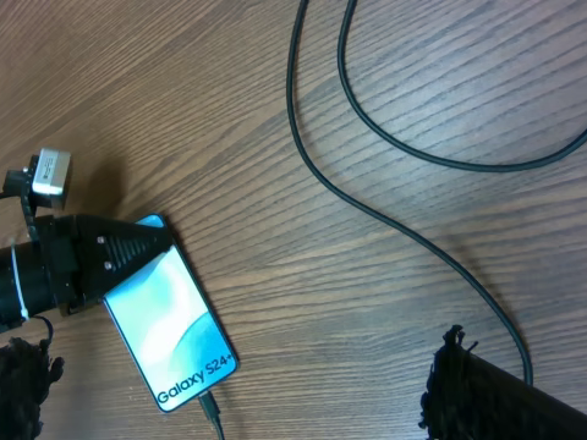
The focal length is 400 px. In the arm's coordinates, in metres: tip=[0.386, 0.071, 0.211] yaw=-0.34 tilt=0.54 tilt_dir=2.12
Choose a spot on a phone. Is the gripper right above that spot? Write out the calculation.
Phone: at (165, 322)
Spot straight below the gripper: (369, 239)
Offset right in the image: about -0.168 m
Offset up in the image: about -0.083 m
Image right, in the arm's axes = (cos(yaw), sin(yaw)) = (cos(-0.34), sin(-0.34)) = (0.943, -0.333)
Image up, in the arm's axes = (-sin(yaw), cos(yaw)) = (0.333, 0.943)
Move = offset right * image right + offset up * image up = -0.168 * (0.943, -0.333) + (-0.083) * (0.333, 0.943) = (-0.186, -0.022) m
Target = tip + move = (0.386, 0.071) + (-0.186, -0.022) = (0.200, 0.049) m
Distance to move = sqrt((-0.186)^2 + (-0.022)^2) = 0.187 m
Lined up (within 0.02 m)? 0.187 >= 0.02, so no
